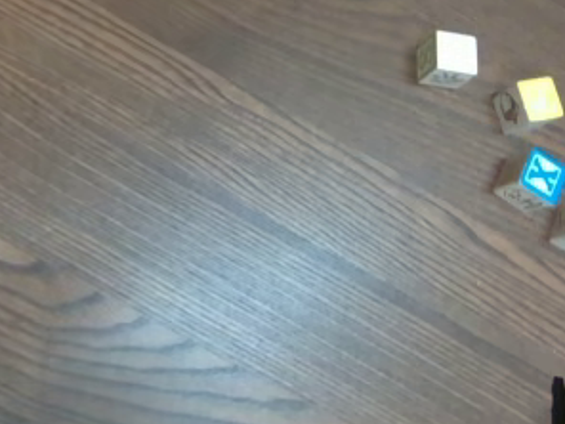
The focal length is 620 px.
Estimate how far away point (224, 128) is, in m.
0.410
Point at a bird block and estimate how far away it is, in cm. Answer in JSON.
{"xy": [447, 56], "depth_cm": 42.1}
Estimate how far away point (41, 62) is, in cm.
39.5
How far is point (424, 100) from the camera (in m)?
0.446
